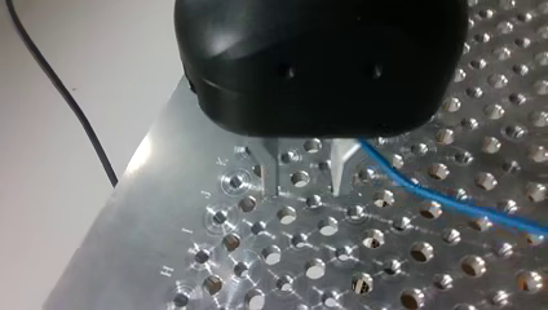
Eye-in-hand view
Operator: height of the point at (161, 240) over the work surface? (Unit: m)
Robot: 0.000 m
